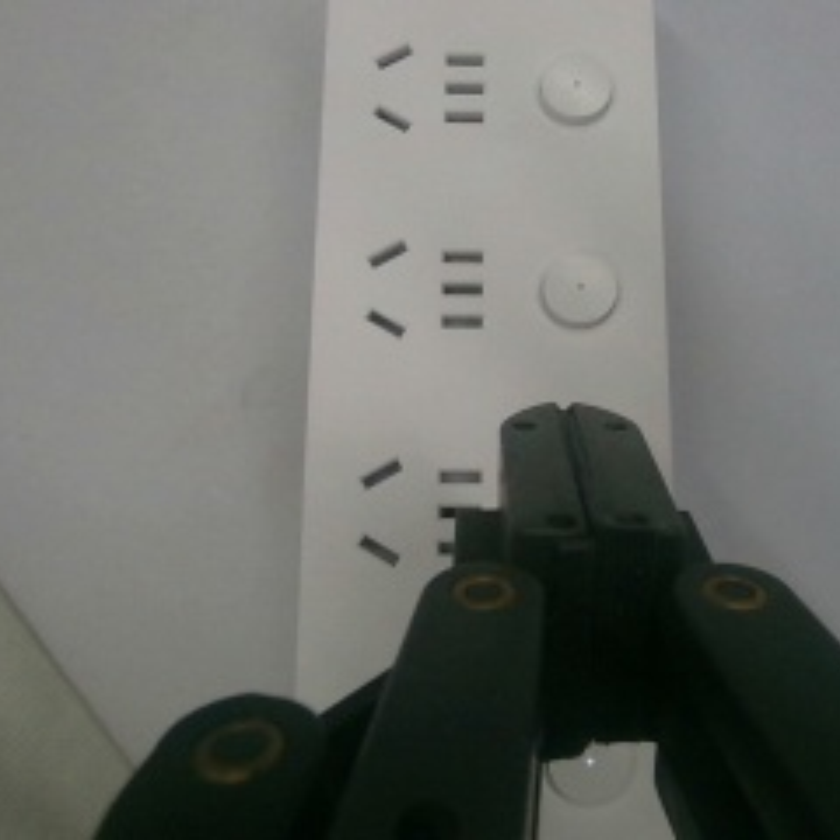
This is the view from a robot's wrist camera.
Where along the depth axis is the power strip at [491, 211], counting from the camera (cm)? 14.7 cm, roughly.
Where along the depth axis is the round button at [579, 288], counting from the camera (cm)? 14.4 cm, roughly.
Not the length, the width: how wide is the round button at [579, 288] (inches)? Just about 0.6 in.
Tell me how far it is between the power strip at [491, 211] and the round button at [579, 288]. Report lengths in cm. About 2.3 cm.
